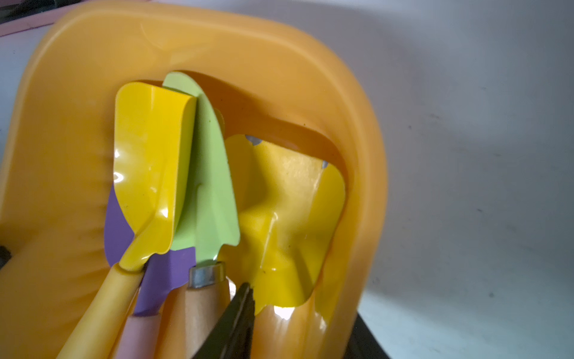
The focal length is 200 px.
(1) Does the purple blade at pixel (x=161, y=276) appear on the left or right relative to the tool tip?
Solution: left
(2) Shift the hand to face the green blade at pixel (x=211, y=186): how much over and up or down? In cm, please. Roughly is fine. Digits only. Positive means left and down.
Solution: [4, -4]
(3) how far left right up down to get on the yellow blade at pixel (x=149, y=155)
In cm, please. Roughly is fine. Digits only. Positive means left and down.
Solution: [8, -5]
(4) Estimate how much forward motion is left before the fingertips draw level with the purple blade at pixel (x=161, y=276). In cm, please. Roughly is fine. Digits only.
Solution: 2
